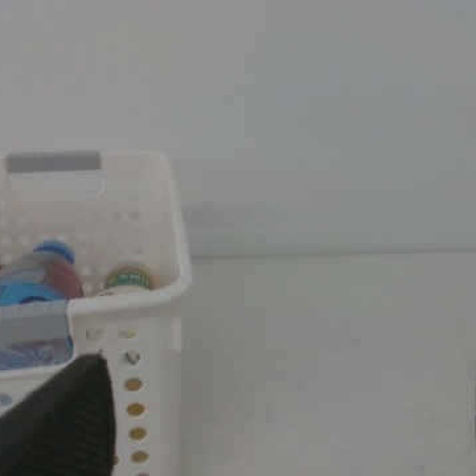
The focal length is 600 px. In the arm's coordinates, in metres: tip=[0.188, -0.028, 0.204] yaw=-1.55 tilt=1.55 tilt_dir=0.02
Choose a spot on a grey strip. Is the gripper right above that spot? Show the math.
Grey strip: pixel (53, 163)
Going straight down, the gripper lands: below the image
Gap right in the image ≈ -0.181 m
Gap up in the image ≈ 0.381 m
Image right, in the arm's axes = (cos(yaw), sin(yaw)) = (cos(-1.55), sin(-1.55)) = (0.021, -1.000)
Image up, in the arm's axes = (-sin(yaw), cos(yaw)) = (1.000, 0.021)
Move = gap right × image right + gap up × image up = -0.181 × (0.021, -1.000) + 0.381 × (1.000, 0.021) = (0.377, 0.189) m
New position = tip + move = (0.188, -0.028) + (0.377, 0.189) = (0.565, 0.161) m
Length of the move = √(0.377² + 0.189²) = 0.422 m
Lined up (within 0.02 m)? 0.422 ≥ 0.02, so no
